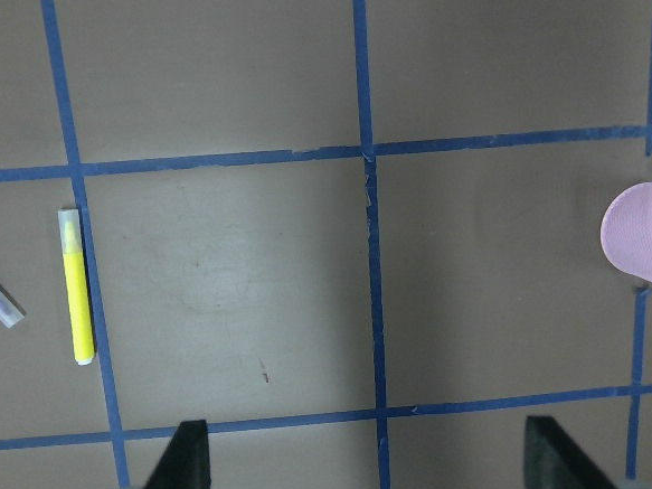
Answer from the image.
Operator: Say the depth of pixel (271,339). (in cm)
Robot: 46.0
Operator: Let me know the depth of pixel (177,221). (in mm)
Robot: 434
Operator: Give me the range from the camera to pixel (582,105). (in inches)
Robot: 17.1
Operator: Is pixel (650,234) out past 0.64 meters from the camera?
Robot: nope
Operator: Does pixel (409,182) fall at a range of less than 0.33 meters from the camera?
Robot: nope
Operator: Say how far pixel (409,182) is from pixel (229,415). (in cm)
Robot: 26.4
